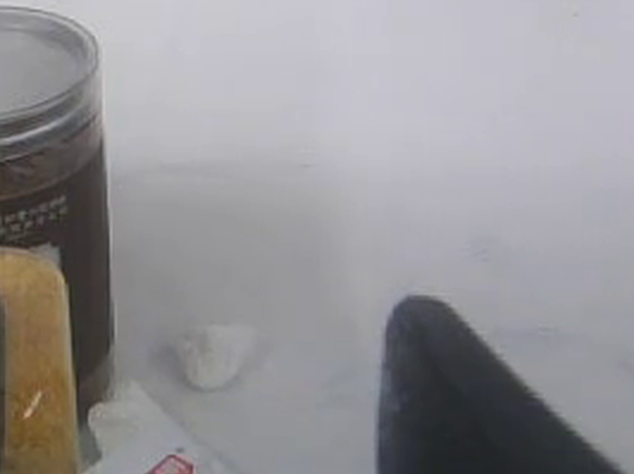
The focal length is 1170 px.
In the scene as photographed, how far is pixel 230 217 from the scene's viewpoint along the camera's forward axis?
48.8 centimetres

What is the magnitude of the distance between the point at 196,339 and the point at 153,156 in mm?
131

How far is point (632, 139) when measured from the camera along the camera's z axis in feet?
1.790

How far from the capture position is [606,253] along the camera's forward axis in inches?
18.60

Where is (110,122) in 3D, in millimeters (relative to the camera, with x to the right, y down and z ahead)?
(-98, -54, 553)

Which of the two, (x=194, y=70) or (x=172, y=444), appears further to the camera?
(x=194, y=70)

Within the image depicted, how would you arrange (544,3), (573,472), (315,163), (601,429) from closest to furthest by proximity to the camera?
1. (573,472)
2. (601,429)
3. (315,163)
4. (544,3)

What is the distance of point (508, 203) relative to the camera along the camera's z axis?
50.0 cm

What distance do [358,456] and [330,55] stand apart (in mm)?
285

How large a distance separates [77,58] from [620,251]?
0.237 metres

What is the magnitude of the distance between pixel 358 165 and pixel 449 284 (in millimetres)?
90

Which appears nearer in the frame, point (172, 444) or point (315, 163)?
point (172, 444)

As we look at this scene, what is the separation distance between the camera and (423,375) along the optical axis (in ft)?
0.344

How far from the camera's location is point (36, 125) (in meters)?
0.320

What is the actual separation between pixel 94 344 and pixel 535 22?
1.198 ft

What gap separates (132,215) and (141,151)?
51 mm

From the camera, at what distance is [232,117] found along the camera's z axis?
0.559 m

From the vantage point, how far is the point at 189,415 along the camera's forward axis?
15.47 inches

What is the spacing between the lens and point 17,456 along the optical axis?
0.639 ft

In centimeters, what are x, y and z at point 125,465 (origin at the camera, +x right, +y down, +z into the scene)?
(-5.1, 6.0, 32.0)

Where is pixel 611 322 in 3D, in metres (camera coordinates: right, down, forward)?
(0.103, 0.029, 0.439)

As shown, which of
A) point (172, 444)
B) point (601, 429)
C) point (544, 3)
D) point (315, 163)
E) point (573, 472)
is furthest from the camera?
point (544, 3)

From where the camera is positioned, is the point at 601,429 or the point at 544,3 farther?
the point at 544,3
